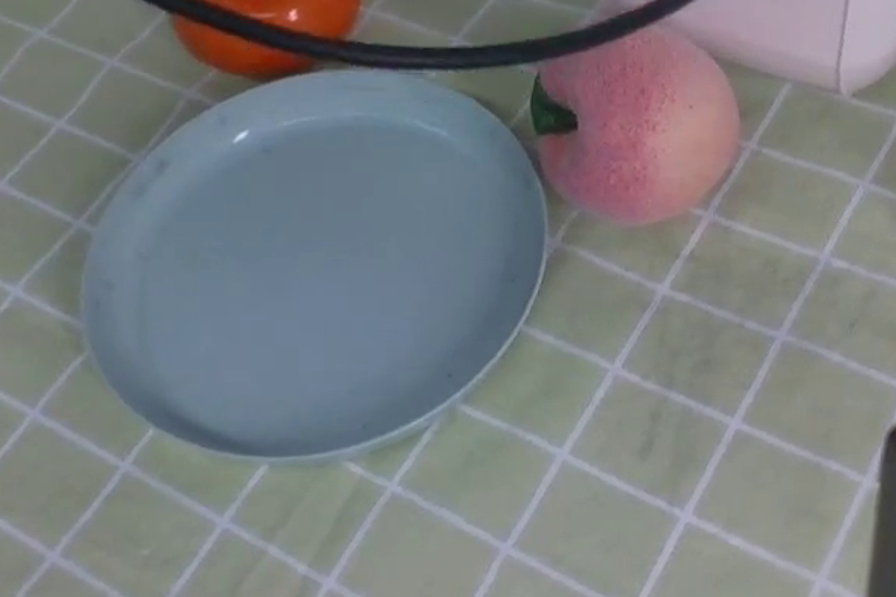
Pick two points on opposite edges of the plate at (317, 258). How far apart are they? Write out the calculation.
Actual span ≈ 18.6 cm
Opposite edges: (86, 265), (543, 265)
Apparent span = 543 − 86 = 457 px
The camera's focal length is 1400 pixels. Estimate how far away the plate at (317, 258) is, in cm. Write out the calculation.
Distance from the camera = focal length × actual span / apparent span = 1400 × 18.6 / 457 = 57.0 cm
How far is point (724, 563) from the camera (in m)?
0.47
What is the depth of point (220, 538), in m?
0.50
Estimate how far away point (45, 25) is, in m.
0.70
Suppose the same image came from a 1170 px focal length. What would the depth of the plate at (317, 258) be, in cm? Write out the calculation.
Distance from the camera = focal length × actual span / apparent span = 1170 × 18.6 / 457 = 47.6 cm
